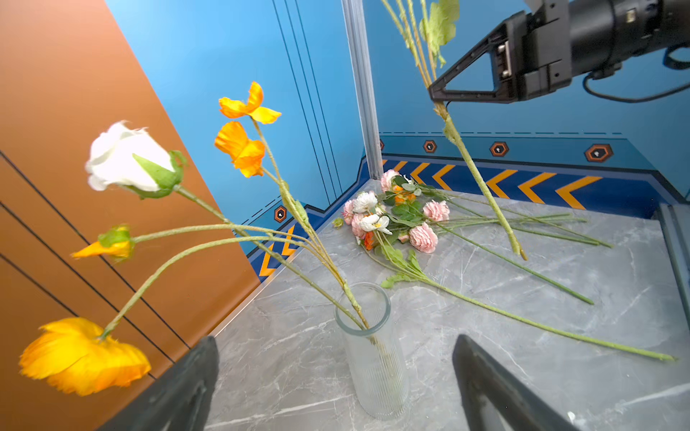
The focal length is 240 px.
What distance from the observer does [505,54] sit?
0.220 m

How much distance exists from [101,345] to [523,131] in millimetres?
848

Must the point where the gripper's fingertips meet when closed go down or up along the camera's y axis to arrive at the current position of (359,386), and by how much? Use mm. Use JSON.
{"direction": "down", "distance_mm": 175}

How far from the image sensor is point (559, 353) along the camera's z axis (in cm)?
37.0

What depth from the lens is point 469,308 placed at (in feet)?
1.498

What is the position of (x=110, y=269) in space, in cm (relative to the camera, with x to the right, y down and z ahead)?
(-39.2, 9.6, 42.0)

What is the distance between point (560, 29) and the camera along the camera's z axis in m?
0.180

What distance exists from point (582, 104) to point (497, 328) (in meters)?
0.509

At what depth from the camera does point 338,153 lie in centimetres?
82.3

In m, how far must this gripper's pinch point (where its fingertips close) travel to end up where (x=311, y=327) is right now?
0.449

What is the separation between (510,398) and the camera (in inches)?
2.66

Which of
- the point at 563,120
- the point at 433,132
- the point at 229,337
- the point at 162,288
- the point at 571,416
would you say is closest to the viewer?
the point at 571,416

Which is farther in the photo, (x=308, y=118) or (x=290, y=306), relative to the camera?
(x=308, y=118)

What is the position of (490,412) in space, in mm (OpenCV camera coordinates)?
(51, 63, 80)

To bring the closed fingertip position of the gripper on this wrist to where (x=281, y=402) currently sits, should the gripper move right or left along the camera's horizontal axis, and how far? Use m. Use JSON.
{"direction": "left", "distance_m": 0.092}

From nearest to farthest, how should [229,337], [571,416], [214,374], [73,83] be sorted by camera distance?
[214,374] → [571,416] → [73,83] → [229,337]

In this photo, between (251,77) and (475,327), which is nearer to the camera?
(475,327)

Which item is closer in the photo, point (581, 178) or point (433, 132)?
point (581, 178)

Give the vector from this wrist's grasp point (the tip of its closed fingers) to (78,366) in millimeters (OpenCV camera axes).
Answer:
(-160, 40, 57)

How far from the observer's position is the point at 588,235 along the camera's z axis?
52.1 centimetres

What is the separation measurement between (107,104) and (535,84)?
55.9 centimetres

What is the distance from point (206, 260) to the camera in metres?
0.546

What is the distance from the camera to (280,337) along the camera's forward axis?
0.504 metres

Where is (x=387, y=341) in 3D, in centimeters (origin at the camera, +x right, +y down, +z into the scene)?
(5.9, 14.0, 27.8)

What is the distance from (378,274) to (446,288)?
0.484 ft

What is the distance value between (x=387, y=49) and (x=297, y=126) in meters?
0.363

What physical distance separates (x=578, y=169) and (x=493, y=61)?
584mm
